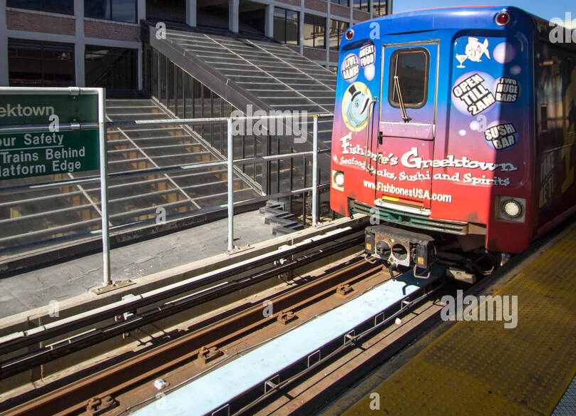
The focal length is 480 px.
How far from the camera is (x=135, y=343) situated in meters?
4.86

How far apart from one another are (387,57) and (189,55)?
11.9 m

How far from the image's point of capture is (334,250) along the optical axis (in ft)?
24.2

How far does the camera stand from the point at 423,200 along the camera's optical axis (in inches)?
218

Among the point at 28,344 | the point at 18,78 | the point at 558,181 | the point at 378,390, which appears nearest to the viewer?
the point at 378,390

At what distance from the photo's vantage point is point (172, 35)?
19281mm

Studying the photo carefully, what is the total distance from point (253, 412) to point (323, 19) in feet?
106

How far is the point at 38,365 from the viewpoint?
423 cm

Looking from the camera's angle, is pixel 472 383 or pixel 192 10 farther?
pixel 192 10

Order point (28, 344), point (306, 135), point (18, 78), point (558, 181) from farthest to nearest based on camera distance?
point (18, 78), point (306, 135), point (558, 181), point (28, 344)

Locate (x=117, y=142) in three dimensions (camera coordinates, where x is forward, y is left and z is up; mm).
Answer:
(13021, 4717, 1810)

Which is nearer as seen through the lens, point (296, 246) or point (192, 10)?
point (296, 246)

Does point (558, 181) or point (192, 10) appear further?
point (192, 10)

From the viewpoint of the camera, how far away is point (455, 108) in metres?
5.21

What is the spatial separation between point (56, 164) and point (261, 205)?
24.6 feet

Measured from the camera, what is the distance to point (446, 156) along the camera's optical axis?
17.4 ft

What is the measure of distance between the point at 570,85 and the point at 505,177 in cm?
228

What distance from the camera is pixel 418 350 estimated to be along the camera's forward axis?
4110 mm

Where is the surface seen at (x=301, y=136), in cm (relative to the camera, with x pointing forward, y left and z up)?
(1006, -27, 152)

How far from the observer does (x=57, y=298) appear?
6314 mm

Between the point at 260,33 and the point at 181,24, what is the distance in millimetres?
6988

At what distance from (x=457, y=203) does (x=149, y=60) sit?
17771mm

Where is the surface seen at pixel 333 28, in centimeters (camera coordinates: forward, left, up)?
(3370, -325, 1291)
